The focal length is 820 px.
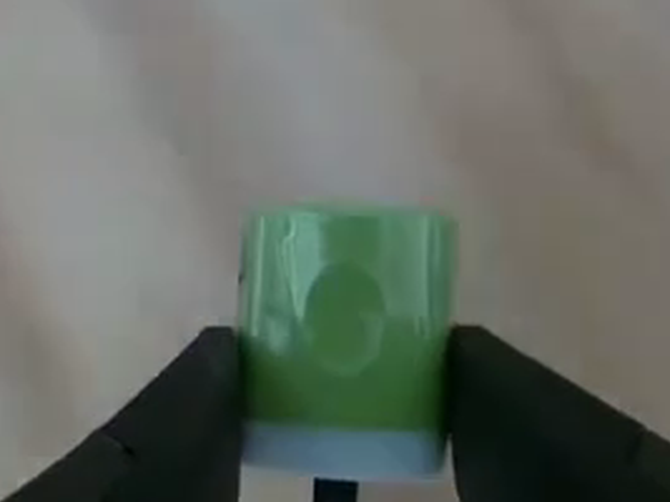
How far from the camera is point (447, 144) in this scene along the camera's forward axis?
0.147 m

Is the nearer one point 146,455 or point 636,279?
point 146,455

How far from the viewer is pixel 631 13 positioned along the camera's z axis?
0.477ft

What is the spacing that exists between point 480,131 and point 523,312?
3.2 centimetres

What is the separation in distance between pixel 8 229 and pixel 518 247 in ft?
0.313

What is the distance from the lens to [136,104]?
153 mm

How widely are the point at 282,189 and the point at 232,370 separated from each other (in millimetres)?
62

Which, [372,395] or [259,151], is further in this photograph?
[259,151]

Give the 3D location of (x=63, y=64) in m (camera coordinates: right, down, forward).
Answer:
(-0.053, -0.037, 0.155)

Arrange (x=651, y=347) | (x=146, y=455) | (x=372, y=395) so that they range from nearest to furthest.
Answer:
(x=146, y=455), (x=372, y=395), (x=651, y=347)

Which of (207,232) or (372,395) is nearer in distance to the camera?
(372,395)

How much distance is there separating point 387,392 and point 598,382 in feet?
0.191

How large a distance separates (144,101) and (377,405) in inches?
3.27

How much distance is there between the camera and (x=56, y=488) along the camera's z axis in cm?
6.4

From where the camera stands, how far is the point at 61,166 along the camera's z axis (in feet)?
0.503

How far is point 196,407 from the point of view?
0.080 meters

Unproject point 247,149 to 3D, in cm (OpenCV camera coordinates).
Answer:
(-1.7, -1.9, 15.0)

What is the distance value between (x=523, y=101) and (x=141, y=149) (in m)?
0.071

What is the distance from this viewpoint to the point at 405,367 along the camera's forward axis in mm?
99

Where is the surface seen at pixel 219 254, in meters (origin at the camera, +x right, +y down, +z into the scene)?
(-0.022, 0.001, 0.149)

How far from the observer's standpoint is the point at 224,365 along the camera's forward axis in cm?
9.3

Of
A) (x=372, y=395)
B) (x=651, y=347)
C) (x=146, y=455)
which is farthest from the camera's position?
(x=651, y=347)

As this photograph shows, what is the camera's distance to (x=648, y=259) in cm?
14.3
